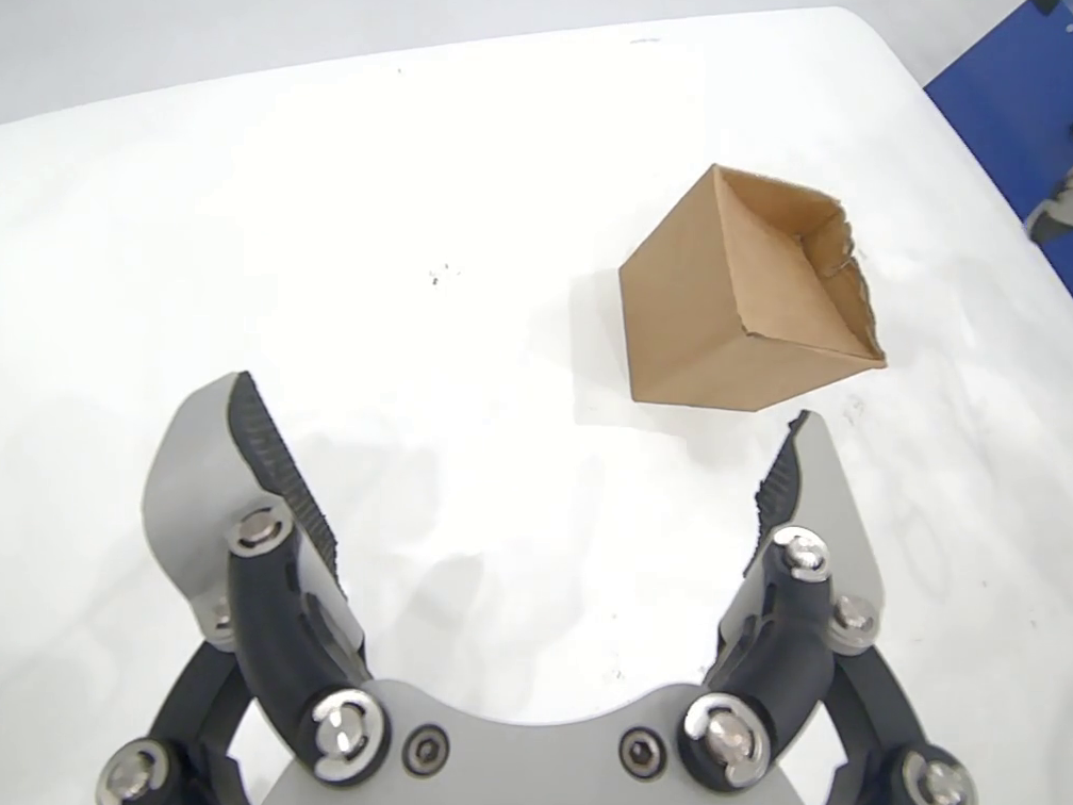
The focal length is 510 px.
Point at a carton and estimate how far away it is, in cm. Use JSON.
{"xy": [742, 324], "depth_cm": 19.4}
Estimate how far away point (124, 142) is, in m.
0.21
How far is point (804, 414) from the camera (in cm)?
11.1
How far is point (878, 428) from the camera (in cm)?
31.8
